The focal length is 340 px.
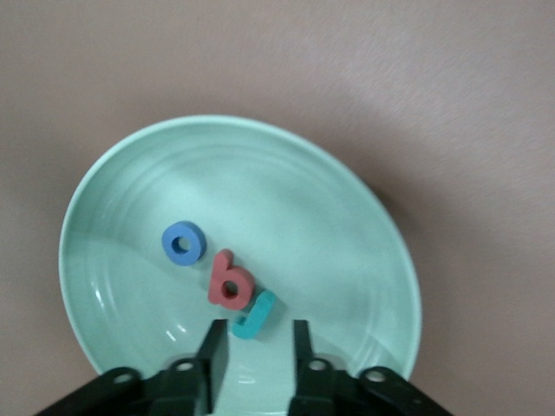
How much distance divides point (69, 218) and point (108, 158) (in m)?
0.046

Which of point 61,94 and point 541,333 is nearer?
point 541,333

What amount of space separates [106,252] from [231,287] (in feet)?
0.262

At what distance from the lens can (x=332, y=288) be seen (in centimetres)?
18.5

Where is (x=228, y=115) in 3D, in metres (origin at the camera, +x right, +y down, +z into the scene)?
(-0.027, -0.051, 0.178)

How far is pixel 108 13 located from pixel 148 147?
3.05 inches

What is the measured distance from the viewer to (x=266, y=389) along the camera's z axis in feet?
0.682

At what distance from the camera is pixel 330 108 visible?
166mm

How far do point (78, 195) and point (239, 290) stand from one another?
0.101m

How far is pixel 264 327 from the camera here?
0.658ft

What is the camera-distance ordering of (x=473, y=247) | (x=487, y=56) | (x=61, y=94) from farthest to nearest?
(x=61, y=94), (x=473, y=247), (x=487, y=56)

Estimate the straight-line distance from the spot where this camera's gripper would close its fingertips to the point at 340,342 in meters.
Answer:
0.053

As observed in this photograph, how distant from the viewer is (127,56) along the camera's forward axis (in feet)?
0.597

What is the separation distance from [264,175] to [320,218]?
0.122ft

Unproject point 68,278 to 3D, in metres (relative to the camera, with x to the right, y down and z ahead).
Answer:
(-0.126, 0.040, 0.197)

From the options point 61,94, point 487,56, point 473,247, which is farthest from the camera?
point 61,94

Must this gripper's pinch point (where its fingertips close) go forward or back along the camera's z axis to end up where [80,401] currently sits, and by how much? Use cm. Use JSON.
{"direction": "back", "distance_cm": 6.7}

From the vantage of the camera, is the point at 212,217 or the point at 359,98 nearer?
the point at 359,98

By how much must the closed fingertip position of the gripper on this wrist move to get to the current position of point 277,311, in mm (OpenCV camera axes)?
(9, -4, 32)

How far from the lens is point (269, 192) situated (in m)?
0.179

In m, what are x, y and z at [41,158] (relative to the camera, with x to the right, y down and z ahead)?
(-0.151, -0.034, 0.211)

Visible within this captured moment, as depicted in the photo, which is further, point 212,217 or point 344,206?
point 212,217

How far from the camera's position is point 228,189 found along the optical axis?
7.23 inches

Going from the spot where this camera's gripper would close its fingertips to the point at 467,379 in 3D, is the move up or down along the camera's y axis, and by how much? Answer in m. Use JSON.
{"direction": "down", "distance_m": 0.031}

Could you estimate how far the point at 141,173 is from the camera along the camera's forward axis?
0.184 m

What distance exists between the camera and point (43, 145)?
0.208 metres

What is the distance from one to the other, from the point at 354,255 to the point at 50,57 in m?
0.205
